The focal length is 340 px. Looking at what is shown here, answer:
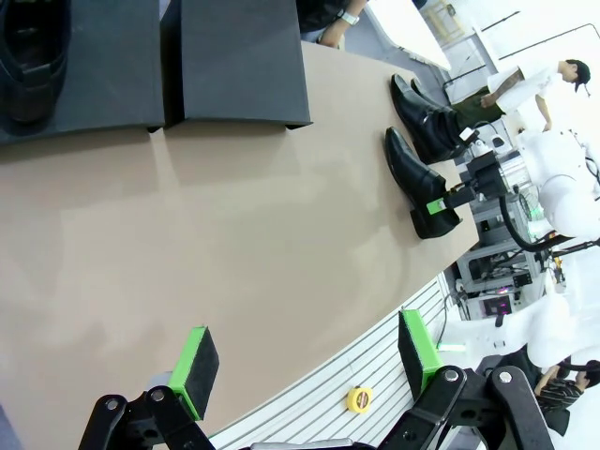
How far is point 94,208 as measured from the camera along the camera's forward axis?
339 mm

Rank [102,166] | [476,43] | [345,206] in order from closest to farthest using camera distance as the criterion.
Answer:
1. [102,166]
2. [345,206]
3. [476,43]

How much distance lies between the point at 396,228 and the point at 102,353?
0.590 m

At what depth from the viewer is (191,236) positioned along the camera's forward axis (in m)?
0.413

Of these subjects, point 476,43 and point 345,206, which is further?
point 476,43

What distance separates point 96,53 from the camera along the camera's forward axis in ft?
0.940

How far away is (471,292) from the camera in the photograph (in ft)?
8.557

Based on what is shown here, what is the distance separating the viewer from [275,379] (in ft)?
1.423

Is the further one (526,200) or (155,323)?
(526,200)

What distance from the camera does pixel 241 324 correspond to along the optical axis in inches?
16.76

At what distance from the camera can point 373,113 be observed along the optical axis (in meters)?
0.765

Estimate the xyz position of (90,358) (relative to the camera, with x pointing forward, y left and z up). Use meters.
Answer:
(0.296, 0.225, -0.136)

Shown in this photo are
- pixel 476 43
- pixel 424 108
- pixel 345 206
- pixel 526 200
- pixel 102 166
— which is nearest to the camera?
pixel 102 166

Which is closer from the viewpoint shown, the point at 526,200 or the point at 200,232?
the point at 200,232

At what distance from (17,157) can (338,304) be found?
0.505m

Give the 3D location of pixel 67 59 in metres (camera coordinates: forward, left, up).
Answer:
(0.264, 0.244, 0.178)

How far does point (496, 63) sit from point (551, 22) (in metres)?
0.921

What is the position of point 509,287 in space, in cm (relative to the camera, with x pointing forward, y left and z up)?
(244.1, -171.1, -47.0)

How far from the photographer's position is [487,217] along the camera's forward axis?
7.932ft

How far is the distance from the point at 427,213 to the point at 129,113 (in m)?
0.614

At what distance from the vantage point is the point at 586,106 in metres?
2.490

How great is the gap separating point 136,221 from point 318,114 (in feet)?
1.328

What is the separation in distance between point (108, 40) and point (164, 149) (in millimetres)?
163
